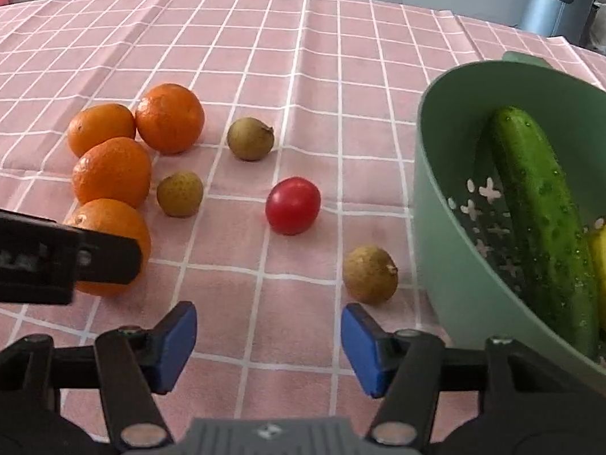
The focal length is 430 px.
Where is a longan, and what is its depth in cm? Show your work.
Pixel: (370, 273)
Opposite edges: (370, 245), (370, 305)
Size in the image = 305 - 245 = 60 px
True size ≈ 2.7 cm
Depth = focal length · true size / size in the image = 430 · 2.7 / 60 = 19.4 cm
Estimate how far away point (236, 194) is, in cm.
23.7
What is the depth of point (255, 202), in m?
0.232
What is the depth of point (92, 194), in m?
0.199
